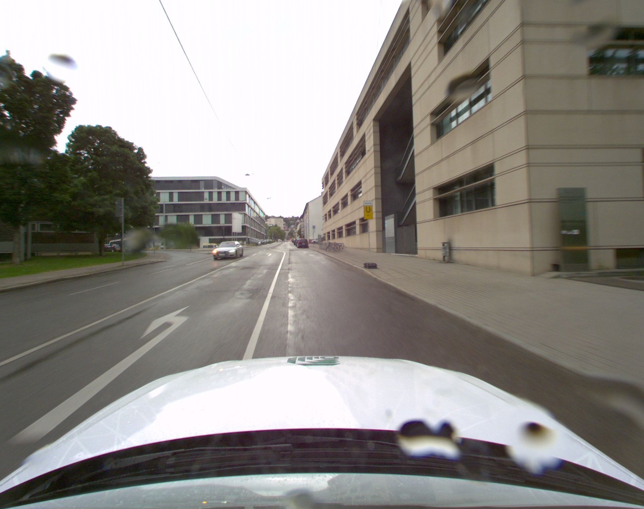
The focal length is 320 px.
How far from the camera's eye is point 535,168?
1083 centimetres

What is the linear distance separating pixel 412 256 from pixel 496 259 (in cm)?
811

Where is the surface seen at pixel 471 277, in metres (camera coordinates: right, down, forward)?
(5.04, 0.73, 10.97)

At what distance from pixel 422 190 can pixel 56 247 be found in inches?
1408

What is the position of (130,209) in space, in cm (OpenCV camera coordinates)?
(-1824, -419, 2891)

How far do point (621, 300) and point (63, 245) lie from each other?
4169cm

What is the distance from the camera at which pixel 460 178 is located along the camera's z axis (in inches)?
616

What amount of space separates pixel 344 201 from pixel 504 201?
36.8 m

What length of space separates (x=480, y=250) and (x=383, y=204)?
18.8 meters

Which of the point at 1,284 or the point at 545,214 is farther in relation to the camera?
the point at 1,284

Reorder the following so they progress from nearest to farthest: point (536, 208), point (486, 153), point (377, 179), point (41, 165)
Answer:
point (536, 208) → point (486, 153) → point (41, 165) → point (377, 179)

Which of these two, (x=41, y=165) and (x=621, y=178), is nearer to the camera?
(x=621, y=178)

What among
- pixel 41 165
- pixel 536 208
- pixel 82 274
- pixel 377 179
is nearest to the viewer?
pixel 536 208

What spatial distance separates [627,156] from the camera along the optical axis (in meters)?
11.2

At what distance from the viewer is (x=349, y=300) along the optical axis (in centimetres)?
777

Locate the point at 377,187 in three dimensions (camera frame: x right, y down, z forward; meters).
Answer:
(5.17, -6.32, 29.77)

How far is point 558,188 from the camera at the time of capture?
34.4 feet

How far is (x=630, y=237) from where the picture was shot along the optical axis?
11237 millimetres

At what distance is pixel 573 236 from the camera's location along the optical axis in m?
10.5

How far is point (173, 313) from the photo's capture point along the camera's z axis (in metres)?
6.74

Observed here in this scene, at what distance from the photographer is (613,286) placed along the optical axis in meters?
8.49

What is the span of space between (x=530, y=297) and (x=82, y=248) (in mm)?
40155

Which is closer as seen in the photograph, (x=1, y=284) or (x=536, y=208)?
(x=536, y=208)
